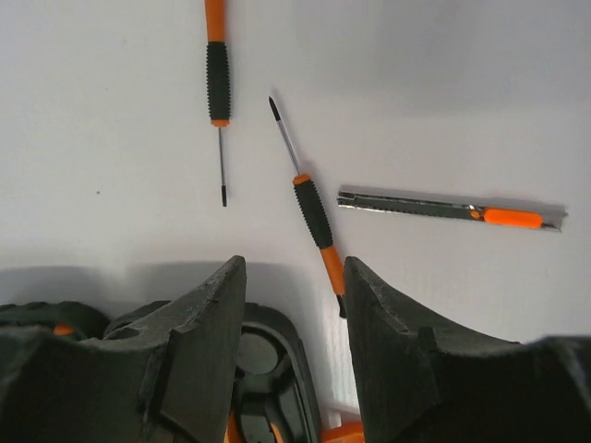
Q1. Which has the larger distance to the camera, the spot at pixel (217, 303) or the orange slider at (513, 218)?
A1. The orange slider at (513, 218) is the more distant one.

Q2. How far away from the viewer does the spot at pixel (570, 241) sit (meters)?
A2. Around 0.202 m.

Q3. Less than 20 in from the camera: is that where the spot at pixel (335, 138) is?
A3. Yes.

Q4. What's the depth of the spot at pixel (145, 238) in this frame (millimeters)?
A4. Around 262 mm.

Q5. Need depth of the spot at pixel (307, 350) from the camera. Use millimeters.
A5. Roughly 260 mm from the viewpoint.

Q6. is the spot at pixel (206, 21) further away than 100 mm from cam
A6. Yes.

